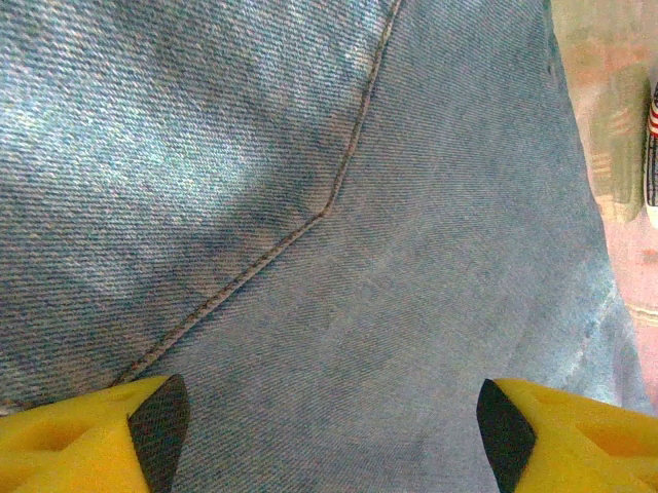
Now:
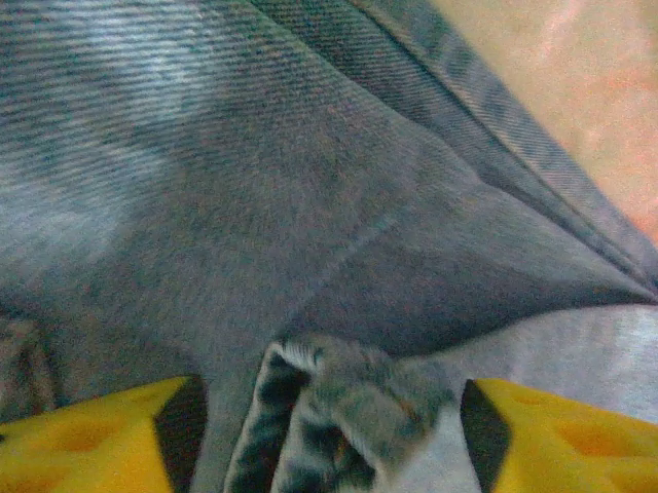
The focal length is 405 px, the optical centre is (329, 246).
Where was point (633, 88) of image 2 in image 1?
[607, 155]
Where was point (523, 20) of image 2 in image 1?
[576, 85]
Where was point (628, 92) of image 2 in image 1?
[605, 156]
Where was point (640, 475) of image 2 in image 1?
on the gripper
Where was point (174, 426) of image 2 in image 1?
on the gripper
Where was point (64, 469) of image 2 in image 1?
on the gripper
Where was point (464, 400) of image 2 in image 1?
on the gripper
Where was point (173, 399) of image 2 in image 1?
on the gripper
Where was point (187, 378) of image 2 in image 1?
on the gripper
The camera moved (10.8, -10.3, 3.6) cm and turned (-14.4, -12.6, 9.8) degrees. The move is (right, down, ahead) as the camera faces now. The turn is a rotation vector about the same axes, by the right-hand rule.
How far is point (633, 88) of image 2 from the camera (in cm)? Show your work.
Match in image 1: (607, 155)
Lens distortion: small
Without the rotation = (607, 155) rotated by (14.4, 12.6, -9.8) degrees = (777, -72)
Shift in y = -72 − 88 = -160 px
Pixels from centre = -72 − 246 = -318 px
Depth = (focal length × move down − pixels from centre × move ahead) / shift = (405 × (-10.3) − (-318) × 3.6) / (-160) = (-4171.5 − (-1144.8)) / (-160) = -3026.7 / (-160) = 18.9 cm
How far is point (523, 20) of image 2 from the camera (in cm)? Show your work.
Match in image 1: (576, 85)
Lens distortion: small
Without the rotation = (576, 85) rotated by (14.4, 12.6, -9.8) degrees = (729, -169)
Shift in x = 729 − 523 = 206 px
Pixels from centre = 729 − 329 = 400 px
Depth = (focal length × move right − pixels from centre × move ahead) / shift = (405 × 10.8 − 400 × 3.6) / 206 = (4374 − 1440) / 206 = 2934 / 206 = 14.2 cm
